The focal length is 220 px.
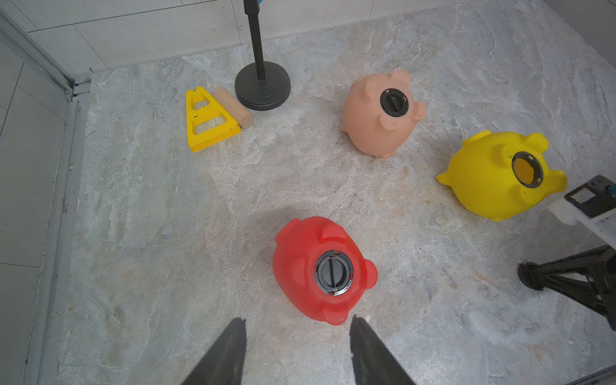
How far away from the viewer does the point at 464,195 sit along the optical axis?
32.5 centimetres

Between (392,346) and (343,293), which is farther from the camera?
(392,346)

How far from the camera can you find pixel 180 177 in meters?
0.367

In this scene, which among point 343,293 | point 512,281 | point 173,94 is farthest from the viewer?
point 173,94

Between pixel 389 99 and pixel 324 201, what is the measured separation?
171 millimetres

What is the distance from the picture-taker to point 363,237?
1.091 ft

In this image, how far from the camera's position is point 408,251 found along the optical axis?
12.79 inches

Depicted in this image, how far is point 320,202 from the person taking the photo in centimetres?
35.2

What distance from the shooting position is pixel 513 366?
0.904ft

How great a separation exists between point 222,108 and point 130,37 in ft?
0.839

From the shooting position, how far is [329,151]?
38.5 centimetres

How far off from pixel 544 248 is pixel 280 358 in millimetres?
419

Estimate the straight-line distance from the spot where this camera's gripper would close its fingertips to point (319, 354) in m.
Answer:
0.230

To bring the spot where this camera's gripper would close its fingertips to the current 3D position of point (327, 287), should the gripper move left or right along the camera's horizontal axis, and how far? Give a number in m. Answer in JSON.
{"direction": "right", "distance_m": 0.030}

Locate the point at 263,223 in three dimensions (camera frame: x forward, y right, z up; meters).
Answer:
(0.340, -0.055, -0.031)

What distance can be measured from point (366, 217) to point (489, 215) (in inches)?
6.90

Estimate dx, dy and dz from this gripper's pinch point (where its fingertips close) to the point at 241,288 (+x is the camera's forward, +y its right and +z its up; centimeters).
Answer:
(21.2, -8.1, -6.5)

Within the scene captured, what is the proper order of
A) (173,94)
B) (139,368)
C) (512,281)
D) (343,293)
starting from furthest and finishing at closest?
(173,94), (512,281), (139,368), (343,293)

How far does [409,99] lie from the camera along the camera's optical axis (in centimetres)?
31.2

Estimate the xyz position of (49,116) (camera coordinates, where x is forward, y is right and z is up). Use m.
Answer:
(0.408, -0.473, 0.155)

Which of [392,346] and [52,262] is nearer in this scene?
[392,346]

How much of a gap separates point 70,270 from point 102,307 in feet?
0.260

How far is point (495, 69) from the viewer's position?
457mm

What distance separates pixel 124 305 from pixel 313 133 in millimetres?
382

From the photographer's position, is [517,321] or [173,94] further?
[173,94]

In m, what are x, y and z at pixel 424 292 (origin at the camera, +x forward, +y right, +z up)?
(0.305, 0.179, -0.120)

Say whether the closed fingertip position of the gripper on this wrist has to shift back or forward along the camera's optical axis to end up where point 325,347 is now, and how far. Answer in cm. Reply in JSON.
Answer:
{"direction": "forward", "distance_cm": 18.7}
